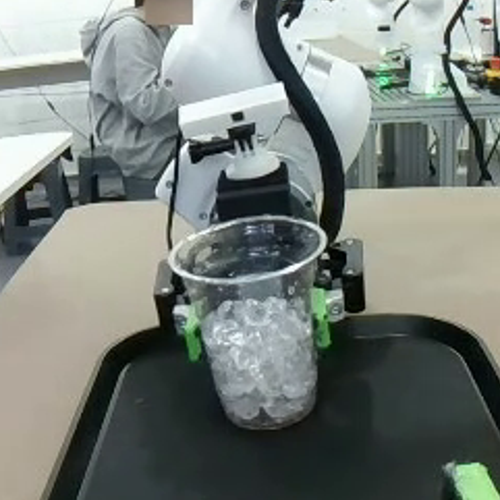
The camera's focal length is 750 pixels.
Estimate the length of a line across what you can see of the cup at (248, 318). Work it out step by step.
Physical size ≈ 13.2 cm
Endpoints: (248, 218), (248, 428)
Apparent size = 428 − 218 = 210 px
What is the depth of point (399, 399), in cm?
46.1
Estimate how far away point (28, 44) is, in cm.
398.0
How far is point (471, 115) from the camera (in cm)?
219.2
